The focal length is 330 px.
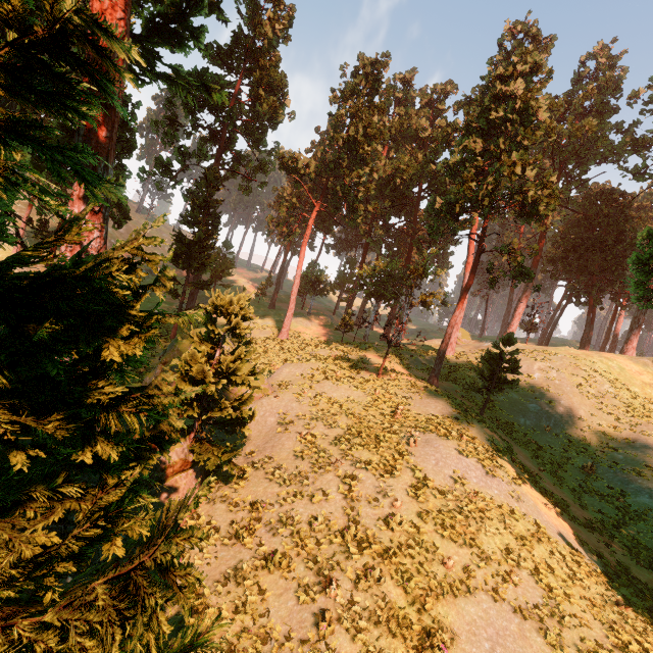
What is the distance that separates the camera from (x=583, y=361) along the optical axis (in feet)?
100

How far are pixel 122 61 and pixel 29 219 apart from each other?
28.5m

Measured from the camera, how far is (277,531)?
11617 millimetres

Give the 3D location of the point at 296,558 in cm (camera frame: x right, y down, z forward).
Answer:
(-98, 759, 1067)

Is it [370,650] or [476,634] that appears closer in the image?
[370,650]

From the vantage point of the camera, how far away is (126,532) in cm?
415

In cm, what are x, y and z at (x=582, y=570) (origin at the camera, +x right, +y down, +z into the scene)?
(953, 911, 1217)

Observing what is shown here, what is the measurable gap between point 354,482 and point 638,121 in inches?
2193

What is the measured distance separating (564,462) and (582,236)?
3699 cm

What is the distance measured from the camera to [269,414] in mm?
18516

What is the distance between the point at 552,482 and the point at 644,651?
34.0 ft

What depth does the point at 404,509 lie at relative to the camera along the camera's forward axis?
12.4 m

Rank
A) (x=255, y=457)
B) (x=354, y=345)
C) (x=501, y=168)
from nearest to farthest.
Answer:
(x=255, y=457), (x=501, y=168), (x=354, y=345)

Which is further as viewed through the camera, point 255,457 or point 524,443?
point 524,443

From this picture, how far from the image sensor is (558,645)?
9.17 meters

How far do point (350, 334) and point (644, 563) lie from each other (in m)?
34.2

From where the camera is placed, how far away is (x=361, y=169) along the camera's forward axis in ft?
115

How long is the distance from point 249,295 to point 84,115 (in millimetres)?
11257

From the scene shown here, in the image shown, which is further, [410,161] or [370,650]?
[410,161]

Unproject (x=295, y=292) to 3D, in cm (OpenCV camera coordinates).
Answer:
(-328, -360, 3438)

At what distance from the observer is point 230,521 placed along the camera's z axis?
39.9 ft

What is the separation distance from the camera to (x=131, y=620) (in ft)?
9.95

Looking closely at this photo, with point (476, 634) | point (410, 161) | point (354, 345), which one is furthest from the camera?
point (410, 161)
